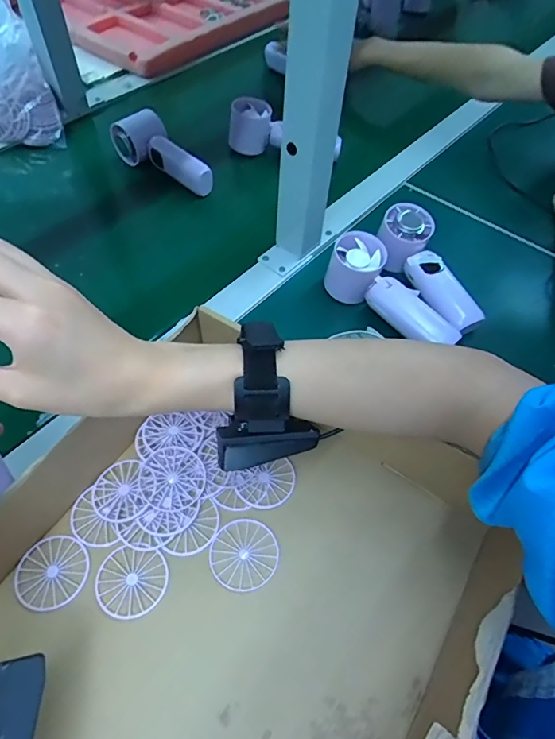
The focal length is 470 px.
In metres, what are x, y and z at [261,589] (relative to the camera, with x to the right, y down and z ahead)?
(-0.012, 0.158, 0.338)

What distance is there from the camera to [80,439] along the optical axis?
367 mm

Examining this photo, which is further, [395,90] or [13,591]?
[395,90]

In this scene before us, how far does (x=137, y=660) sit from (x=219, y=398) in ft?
0.607

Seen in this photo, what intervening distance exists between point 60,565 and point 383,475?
259 millimetres

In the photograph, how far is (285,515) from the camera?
371mm

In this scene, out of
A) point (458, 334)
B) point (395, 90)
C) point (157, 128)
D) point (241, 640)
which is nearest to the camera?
point (241, 640)

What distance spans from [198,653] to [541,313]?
501mm

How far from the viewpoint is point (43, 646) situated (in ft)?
1.043

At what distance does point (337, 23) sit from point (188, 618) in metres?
0.437

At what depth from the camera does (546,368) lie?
0.489 metres

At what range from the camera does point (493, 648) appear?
0.257 meters

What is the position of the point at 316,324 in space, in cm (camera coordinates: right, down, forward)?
(4.5, -5.1, 53.7)

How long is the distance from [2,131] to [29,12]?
14.8 centimetres

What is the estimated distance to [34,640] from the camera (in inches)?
12.59

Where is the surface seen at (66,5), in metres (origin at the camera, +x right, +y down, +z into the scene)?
(-0.382, -0.658, 0.851)

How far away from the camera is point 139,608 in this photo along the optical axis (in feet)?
1.081

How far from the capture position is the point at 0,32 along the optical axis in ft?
1.967

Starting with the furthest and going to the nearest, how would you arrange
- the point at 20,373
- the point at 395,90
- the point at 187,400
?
1. the point at 395,90
2. the point at 187,400
3. the point at 20,373

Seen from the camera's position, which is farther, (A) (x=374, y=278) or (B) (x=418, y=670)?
(A) (x=374, y=278)

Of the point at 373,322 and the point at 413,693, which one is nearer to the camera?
the point at 413,693

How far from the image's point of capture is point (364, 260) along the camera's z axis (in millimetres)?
479

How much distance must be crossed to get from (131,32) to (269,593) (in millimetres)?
882
